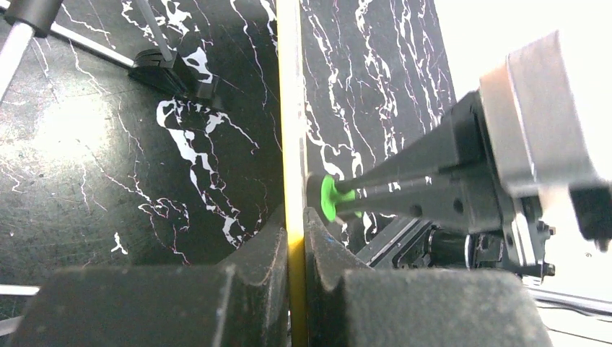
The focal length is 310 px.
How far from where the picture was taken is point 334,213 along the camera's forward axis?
0.713 feet

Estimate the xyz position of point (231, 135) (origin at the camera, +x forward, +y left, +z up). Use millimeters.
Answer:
(267, 59, 35)

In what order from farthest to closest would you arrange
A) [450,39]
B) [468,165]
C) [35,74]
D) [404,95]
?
[450,39], [404,95], [35,74], [468,165]

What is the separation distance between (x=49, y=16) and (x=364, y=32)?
377 millimetres

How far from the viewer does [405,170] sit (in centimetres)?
17.1

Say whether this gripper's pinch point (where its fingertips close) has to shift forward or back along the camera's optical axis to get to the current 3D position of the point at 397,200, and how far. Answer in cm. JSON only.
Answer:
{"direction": "forward", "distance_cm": 3.0}

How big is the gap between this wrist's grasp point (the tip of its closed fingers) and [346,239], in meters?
0.221

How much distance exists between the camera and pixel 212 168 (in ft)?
0.834

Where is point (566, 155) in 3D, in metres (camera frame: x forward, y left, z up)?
(0.077, -0.067, 0.005)

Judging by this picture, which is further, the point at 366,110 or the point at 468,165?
the point at 366,110

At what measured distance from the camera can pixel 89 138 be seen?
199 mm

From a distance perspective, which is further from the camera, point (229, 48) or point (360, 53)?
point (360, 53)

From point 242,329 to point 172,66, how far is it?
0.638ft

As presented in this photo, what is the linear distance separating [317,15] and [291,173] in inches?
11.95

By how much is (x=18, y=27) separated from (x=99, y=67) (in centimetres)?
12.8

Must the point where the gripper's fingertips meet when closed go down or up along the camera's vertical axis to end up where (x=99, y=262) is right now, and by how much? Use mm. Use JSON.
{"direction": "down", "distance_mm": 38}

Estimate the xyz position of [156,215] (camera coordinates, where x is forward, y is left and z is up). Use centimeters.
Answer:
(22.3, 10.3, -2.8)

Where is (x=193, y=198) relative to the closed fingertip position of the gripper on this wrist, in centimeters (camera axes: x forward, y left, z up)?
(9.3, 8.0, 0.1)

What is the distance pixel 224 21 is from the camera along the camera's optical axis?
0.269 meters

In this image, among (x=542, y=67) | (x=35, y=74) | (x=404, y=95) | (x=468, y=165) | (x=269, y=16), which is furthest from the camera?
(x=404, y=95)

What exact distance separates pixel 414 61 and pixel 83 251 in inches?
19.33

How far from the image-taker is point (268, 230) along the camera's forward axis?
0.108 metres

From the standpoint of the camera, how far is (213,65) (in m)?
0.260

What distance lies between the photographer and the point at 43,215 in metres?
0.181

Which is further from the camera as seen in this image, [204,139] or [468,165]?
[204,139]

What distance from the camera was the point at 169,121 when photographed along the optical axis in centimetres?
23.3

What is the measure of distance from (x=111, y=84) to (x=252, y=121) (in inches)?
4.43
